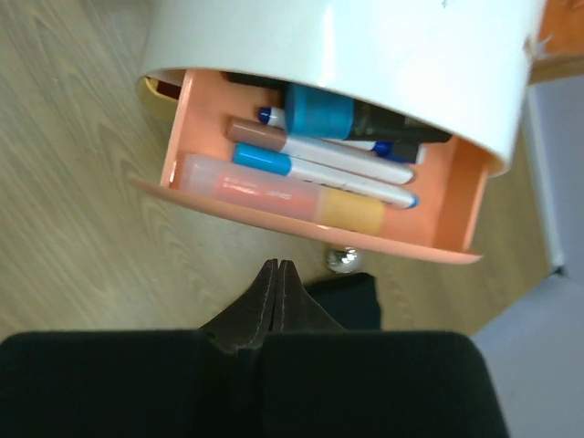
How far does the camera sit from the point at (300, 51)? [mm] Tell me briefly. I'd say 131 mm.
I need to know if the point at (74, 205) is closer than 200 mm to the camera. nope
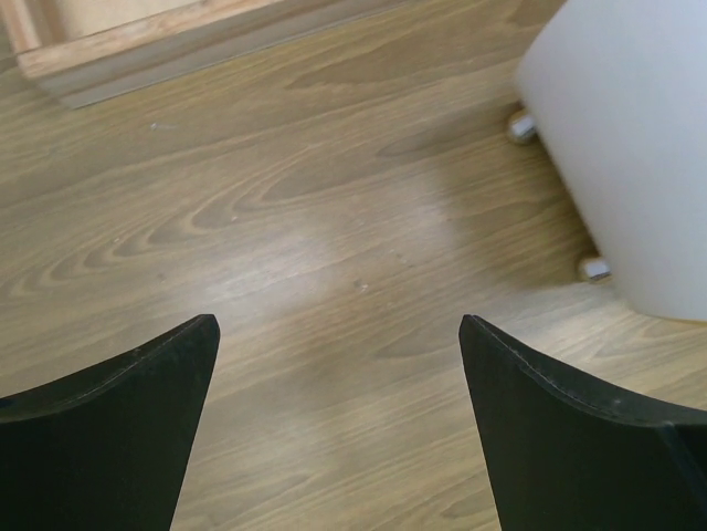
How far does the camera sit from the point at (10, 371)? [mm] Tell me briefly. I'd say 321 mm.
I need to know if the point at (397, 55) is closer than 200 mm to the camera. nope
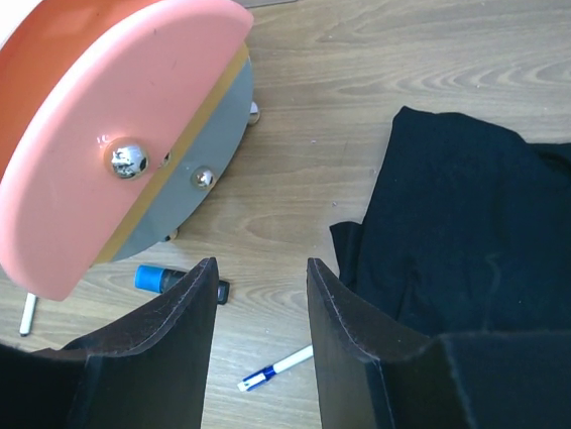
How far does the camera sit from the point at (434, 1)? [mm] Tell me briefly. I'd say 386 mm.
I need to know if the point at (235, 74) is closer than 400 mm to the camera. yep
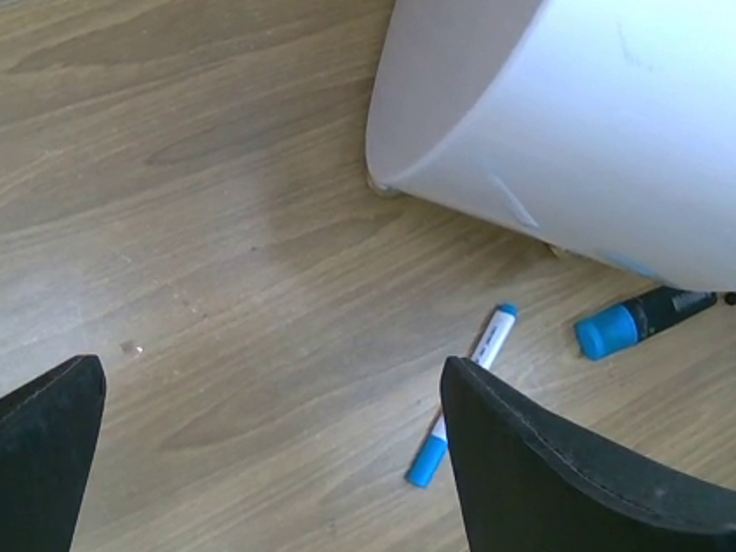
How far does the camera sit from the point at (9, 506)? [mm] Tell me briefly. I'd say 97 mm.
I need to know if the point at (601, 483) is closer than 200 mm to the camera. yep
